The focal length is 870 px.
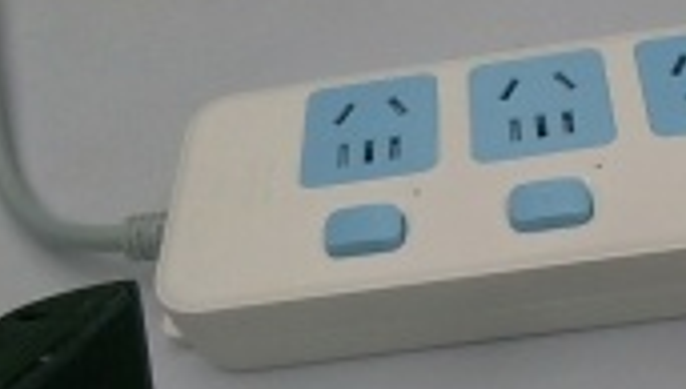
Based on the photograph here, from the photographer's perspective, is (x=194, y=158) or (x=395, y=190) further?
(x=194, y=158)

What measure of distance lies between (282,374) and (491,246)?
0.064m

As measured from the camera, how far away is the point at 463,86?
22.3 centimetres

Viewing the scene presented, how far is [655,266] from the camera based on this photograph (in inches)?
7.00

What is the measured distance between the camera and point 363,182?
8.31 inches

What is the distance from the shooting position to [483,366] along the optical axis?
20.2cm

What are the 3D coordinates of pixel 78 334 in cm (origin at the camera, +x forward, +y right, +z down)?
(8.4, -2.4, 1.3)

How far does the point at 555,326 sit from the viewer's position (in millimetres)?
197

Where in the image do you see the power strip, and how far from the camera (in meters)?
[527, 182], 0.193 meters

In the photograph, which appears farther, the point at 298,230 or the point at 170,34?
the point at 170,34

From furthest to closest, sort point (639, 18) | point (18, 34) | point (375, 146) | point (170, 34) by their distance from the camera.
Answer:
point (18, 34), point (170, 34), point (639, 18), point (375, 146)

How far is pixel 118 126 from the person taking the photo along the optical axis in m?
0.298

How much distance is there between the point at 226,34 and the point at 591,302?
17.4 cm

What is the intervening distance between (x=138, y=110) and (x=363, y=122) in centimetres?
10.3

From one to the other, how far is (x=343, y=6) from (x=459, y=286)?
0.486ft

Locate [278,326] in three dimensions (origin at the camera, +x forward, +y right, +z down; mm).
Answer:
(203, -14, 30)

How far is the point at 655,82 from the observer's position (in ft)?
0.671

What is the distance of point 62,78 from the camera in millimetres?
323
